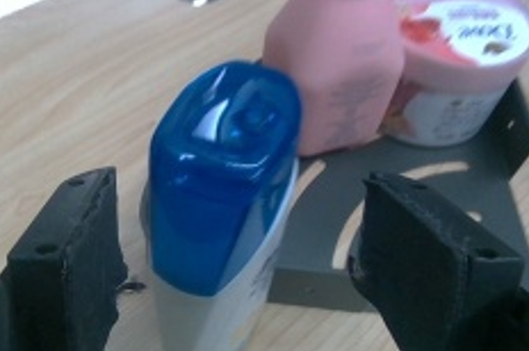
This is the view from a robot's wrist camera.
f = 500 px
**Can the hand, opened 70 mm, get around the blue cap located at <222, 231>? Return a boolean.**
True

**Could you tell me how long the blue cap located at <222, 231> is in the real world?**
64 mm.

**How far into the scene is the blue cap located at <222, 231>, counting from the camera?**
125 mm.

